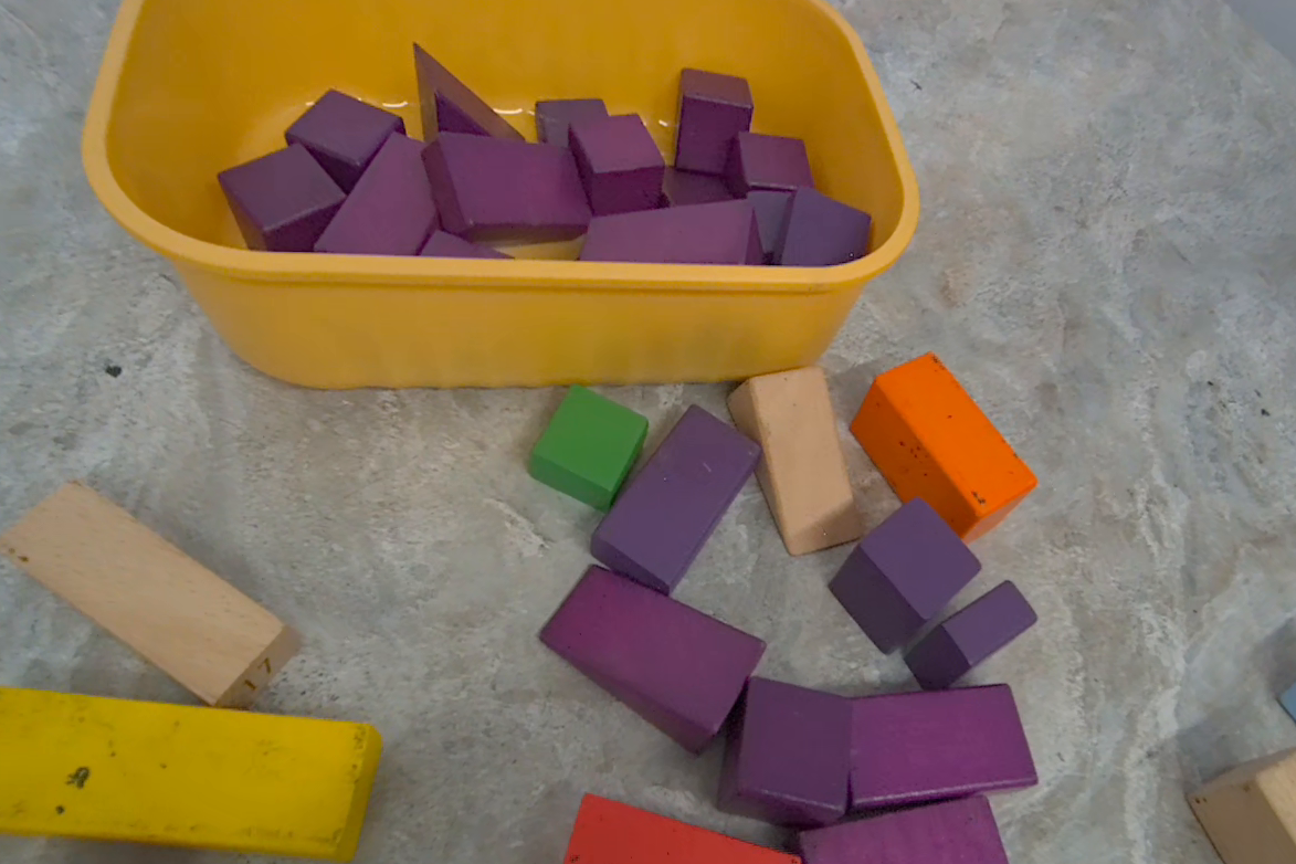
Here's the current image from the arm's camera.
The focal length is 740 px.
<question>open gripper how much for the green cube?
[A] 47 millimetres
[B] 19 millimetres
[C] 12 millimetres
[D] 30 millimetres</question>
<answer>[D]</answer>
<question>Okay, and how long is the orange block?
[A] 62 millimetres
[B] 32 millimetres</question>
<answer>[A]</answer>
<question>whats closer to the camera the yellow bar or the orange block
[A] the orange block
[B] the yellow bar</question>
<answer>[B]</answer>
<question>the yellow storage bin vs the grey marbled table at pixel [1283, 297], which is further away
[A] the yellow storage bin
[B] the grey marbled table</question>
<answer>[B]</answer>
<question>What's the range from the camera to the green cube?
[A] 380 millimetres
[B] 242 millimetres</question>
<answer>[B]</answer>
